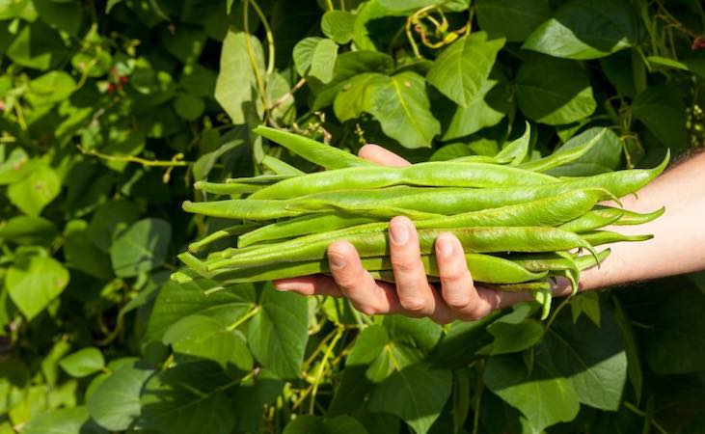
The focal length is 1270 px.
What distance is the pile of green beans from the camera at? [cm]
Around 74.4cm.
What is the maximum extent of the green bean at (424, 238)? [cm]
Roughly 22.0cm at its longest.
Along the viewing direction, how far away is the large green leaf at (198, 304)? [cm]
Estimated at 96.2cm.
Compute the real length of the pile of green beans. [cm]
That's around 27.9cm.
